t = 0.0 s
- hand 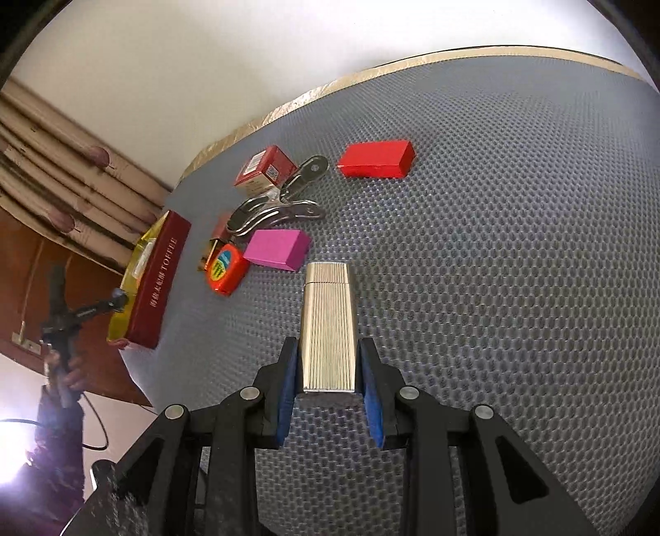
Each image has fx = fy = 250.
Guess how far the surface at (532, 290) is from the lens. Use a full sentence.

Looking through the camera, the surface at (532, 290) is about 10.5 cm away.

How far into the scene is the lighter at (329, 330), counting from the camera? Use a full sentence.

The distance from the camera to the lighter at (329, 330) is 11.6 cm.

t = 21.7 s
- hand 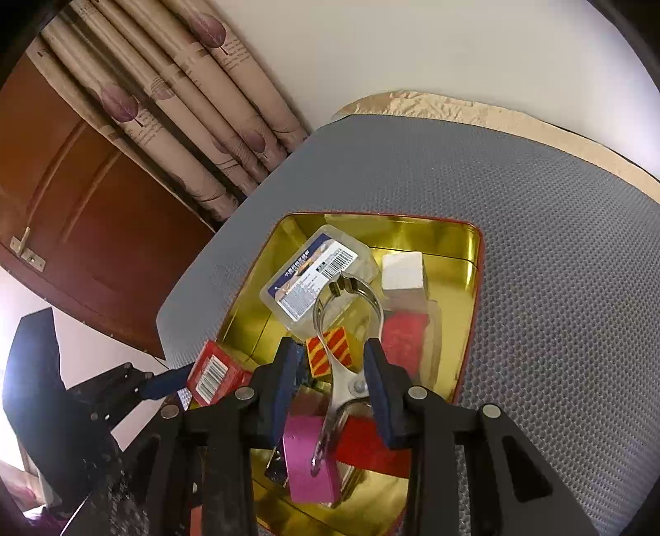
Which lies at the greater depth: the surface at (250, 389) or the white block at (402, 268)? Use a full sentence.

Depth comparison of the surface at (250, 389) and the white block at (402, 268): the farther is the white block at (402, 268).

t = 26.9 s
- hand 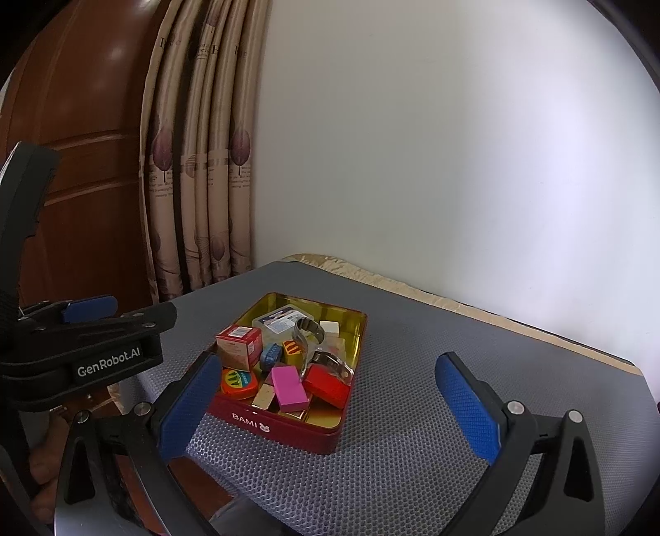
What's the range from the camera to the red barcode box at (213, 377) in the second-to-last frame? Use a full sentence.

The red barcode box at (213, 377) in the second-to-last frame has a depth from the camera of 15.0 cm.

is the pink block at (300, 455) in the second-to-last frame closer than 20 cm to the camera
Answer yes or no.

yes

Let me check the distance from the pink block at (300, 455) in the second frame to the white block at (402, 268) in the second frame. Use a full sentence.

As the crow flies, the pink block at (300, 455) in the second frame to the white block at (402, 268) in the second frame is 14.4 cm.

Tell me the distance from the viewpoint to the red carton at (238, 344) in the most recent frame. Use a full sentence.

From the lens, the red carton at (238, 344) in the most recent frame is about 28.7 cm away.

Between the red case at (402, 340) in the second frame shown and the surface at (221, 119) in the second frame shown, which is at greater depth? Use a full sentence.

Between the red case at (402, 340) in the second frame shown and the surface at (221, 119) in the second frame shown, the more distant from the lens is the surface at (221, 119) in the second frame shown.

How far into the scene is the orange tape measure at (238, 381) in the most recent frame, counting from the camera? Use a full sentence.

The depth of the orange tape measure at (238, 381) in the most recent frame is 27.8 cm.

